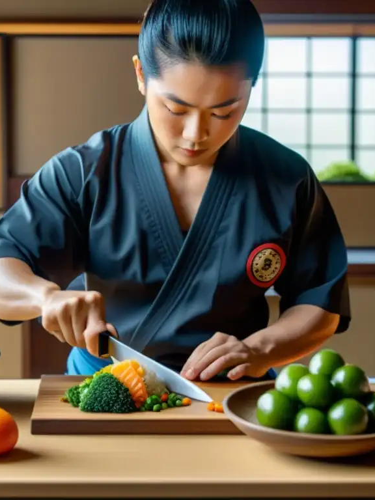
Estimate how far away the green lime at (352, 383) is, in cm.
126.3
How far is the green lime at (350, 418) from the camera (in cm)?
121.7
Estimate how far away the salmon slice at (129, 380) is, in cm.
149.0
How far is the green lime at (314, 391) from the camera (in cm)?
124.3
